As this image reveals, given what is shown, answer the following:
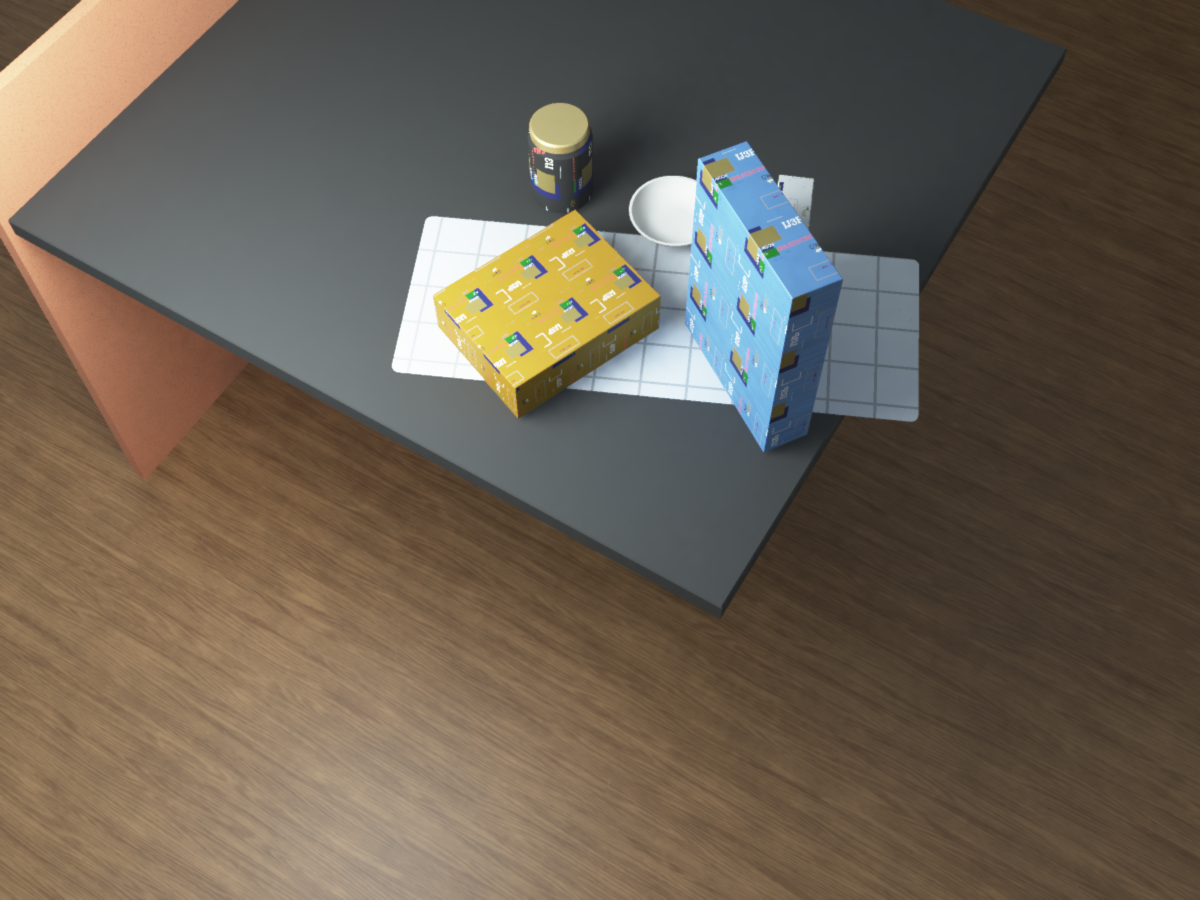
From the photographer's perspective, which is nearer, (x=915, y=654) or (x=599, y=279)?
(x=599, y=279)

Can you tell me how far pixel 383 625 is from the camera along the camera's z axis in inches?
87.23

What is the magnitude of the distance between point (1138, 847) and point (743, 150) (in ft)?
3.980

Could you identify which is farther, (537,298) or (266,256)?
(266,256)

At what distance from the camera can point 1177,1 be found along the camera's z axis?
114.53 inches

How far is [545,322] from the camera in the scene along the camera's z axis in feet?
5.356

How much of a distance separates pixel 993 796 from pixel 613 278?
3.231 ft

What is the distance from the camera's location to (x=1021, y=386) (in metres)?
2.435

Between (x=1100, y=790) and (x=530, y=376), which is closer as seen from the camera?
(x=530, y=376)

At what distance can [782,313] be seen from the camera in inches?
55.37

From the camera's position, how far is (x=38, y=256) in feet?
6.158

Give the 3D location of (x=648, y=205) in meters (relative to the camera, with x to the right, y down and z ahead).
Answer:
(0.061, -0.307, 1.794)

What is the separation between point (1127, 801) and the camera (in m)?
2.070

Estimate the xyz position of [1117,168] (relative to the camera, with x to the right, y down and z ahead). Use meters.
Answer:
(0.971, -0.528, 2.683)

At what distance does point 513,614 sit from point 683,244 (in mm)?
739

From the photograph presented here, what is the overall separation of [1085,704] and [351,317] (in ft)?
4.058

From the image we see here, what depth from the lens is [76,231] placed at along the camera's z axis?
178.7 centimetres
